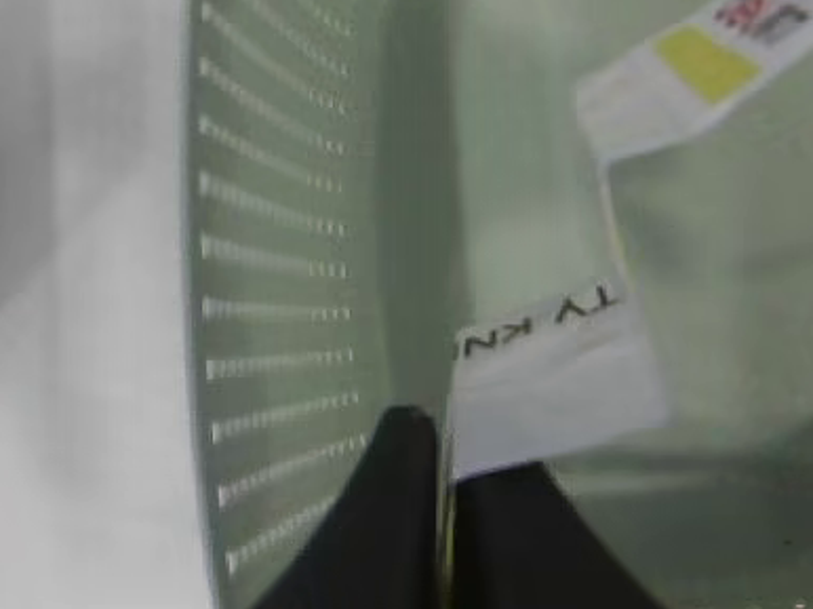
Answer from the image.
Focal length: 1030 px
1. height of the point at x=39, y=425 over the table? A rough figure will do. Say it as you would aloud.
zero centimetres
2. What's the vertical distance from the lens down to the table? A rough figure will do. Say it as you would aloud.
twenty-six centimetres
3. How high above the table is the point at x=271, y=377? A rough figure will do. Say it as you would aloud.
five centimetres
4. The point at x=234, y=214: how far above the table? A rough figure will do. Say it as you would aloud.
six centimetres
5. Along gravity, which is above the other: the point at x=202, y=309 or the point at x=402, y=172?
the point at x=202, y=309
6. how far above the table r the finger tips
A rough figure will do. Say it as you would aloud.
fourteen centimetres
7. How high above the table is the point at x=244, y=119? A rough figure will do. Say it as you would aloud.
six centimetres
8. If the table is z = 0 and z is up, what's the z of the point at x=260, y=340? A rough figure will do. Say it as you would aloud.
six centimetres
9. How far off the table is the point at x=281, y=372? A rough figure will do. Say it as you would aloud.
five centimetres
